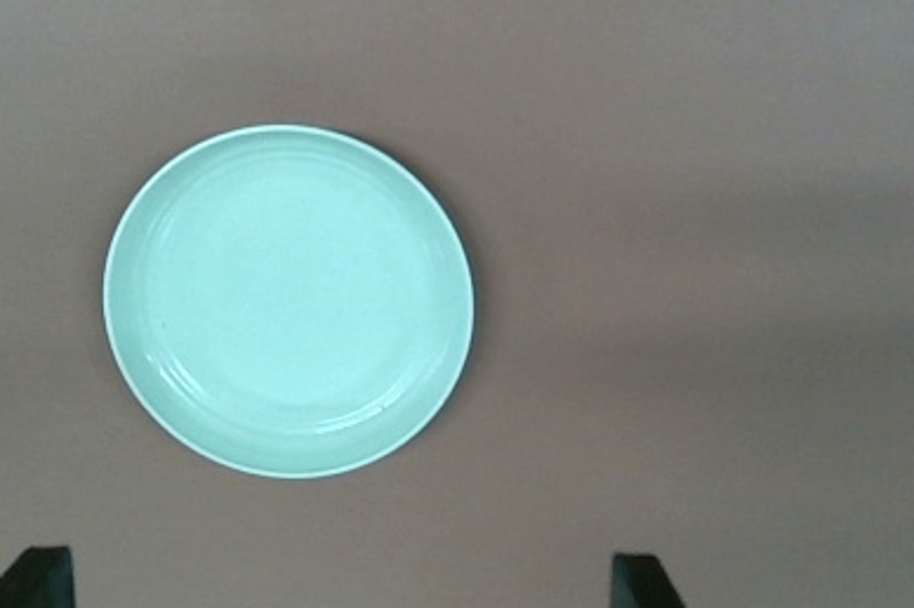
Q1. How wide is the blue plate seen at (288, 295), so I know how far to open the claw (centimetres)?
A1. It measures about 20 centimetres.

